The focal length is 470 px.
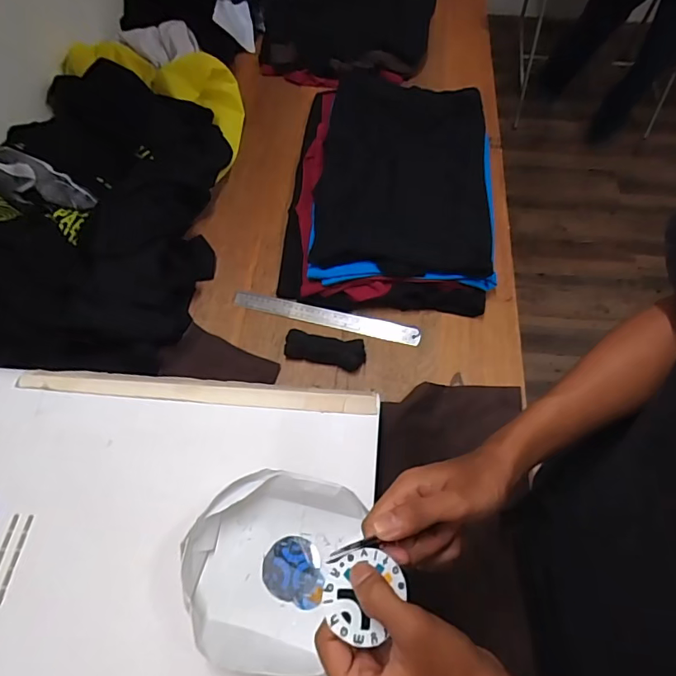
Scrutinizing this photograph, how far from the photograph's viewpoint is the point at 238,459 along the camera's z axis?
55.5 centimetres

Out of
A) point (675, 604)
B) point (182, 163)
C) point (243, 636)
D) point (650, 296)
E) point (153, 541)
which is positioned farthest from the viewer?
point (650, 296)

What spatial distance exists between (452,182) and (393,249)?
24.9 cm

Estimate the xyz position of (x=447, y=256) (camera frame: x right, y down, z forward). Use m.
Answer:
(0.192, -0.142, 0.782)

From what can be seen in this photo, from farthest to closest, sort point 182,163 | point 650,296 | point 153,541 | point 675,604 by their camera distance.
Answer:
1. point 650,296
2. point 182,163
3. point 675,604
4. point 153,541

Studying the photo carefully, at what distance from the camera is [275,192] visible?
948 millimetres

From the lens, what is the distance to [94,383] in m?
0.607

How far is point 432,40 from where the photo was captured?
1.088 metres

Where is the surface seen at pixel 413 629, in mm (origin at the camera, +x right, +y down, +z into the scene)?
(49, 179, 297)

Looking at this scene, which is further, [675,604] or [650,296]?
[650,296]

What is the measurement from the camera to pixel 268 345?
792mm

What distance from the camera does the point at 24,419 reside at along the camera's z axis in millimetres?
592

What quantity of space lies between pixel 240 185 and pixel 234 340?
0.347 meters

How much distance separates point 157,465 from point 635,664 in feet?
2.041

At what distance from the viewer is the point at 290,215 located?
88.2 cm

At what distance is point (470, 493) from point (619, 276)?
1686 mm

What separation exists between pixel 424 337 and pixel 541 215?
52.66 inches

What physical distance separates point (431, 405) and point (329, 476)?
0.758 ft

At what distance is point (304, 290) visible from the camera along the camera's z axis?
0.793 m

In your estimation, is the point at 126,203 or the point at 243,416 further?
the point at 126,203

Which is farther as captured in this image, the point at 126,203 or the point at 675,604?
the point at 126,203

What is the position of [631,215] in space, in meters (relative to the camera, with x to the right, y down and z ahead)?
(1.238, -0.520, 1.814)

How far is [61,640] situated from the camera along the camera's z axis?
0.494 meters
